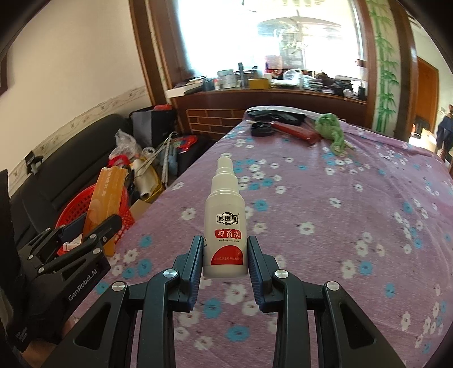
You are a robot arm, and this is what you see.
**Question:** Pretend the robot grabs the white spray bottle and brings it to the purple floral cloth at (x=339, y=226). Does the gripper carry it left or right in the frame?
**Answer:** right

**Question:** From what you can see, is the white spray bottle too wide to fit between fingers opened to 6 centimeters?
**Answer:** no

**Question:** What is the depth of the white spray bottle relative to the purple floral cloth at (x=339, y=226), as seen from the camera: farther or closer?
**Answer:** closer

